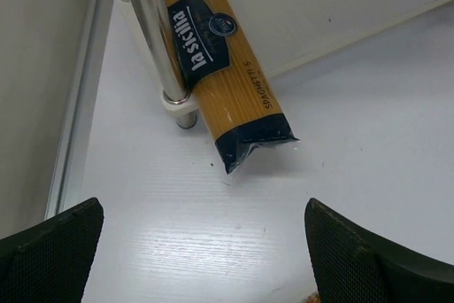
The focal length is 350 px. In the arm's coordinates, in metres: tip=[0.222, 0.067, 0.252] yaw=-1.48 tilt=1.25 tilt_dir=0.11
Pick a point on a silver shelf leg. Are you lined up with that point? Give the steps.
Silver shelf leg: pixel (153, 32)
Spot straight below the gripper: (224, 260)
Error right in the image: about -0.049 m
Error up in the image: about 0.156 m
Image right, in the arm's axes = (cos(yaw), sin(yaw)) = (cos(-1.48), sin(-1.48)) = (0.091, -0.996)
Image up, in the arm's axes = (-sin(yaw), cos(yaw)) = (0.996, 0.091)
Move = error right * image right + error up * image up = -0.049 * (0.091, -0.996) + 0.156 * (0.996, 0.091) = (0.151, 0.063) m
Goal = tip + move = (0.222, 0.067) + (0.151, 0.063) = (0.373, 0.130) m
Length of the move = sqrt(0.151^2 + 0.063^2) = 0.164 m
Lined up (within 0.02 m)? 0.164 >= 0.02, so no
